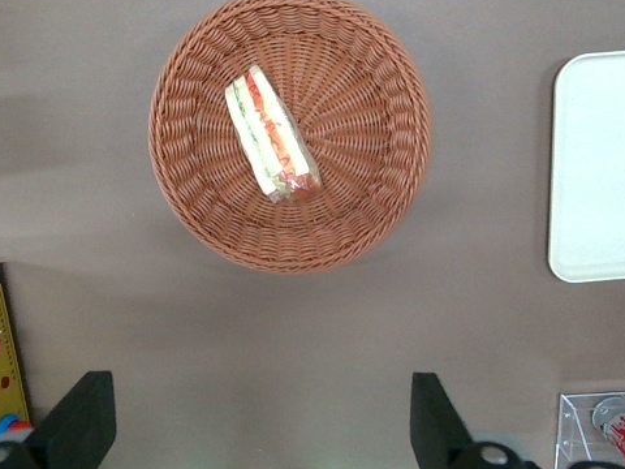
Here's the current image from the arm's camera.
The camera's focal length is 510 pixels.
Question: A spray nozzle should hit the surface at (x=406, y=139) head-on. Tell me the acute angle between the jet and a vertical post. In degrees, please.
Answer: 65°

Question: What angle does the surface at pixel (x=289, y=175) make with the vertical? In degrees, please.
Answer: 66°

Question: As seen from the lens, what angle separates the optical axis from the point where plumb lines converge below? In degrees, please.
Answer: 16°

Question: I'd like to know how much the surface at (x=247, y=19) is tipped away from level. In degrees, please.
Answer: 62°

